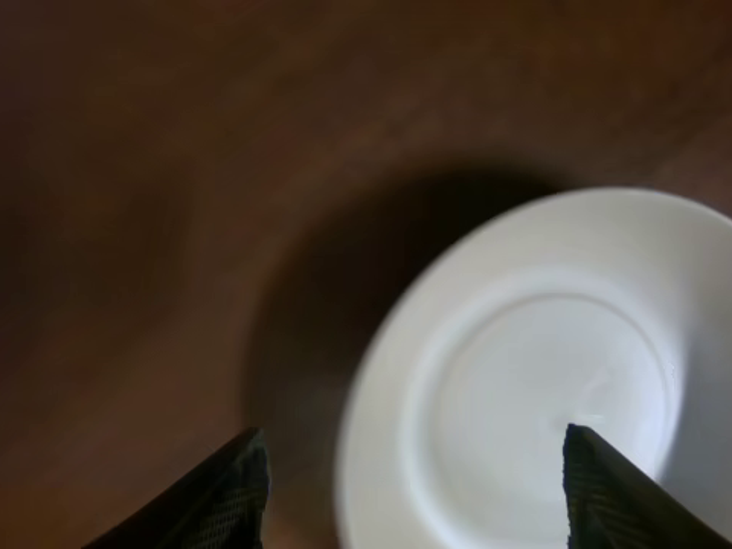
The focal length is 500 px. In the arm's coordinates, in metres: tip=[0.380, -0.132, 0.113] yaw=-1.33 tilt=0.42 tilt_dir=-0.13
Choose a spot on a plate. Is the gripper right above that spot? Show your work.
Plate: pixel (609, 314)
Going straight down, the gripper lands at: (362, 344)
Error right in the image ≈ 0.113 m
Error up in the image ≈ 0.011 m
Image right, in the arm's axes = (cos(yaw), sin(yaw)) = (cos(-1.33), sin(-1.33)) = (0.238, -0.971)
Image up, in the arm's axes = (-sin(yaw), cos(yaw)) = (0.971, 0.238)
Move = error right · image right + error up · image up = 0.113 · (0.238, -0.971) + 0.011 · (0.971, 0.238) = (0.038, -0.107) m
New position = tip + move = (0.380, -0.132) + (0.038, -0.107) = (0.418, -0.239) m
Length of the move = √(0.038² + (-0.107)²) = 0.114 m
Lined up (within 0.02 m)? 0.114 ≥ 0.02, so no
